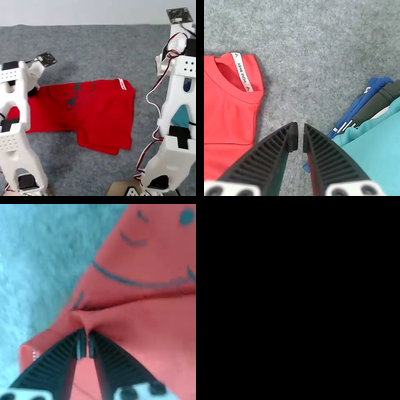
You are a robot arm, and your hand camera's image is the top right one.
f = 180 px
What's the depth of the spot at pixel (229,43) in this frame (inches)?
Roughly 9.9 in from the viewpoint.
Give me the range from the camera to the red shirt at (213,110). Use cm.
That's 24.7 cm.
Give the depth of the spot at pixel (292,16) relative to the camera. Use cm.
25.1 cm, roughly.
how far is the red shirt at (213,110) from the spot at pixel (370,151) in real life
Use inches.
Approximately 7.9 in.
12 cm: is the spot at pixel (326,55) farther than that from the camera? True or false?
True.
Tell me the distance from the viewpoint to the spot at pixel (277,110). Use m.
0.260 m from the camera.
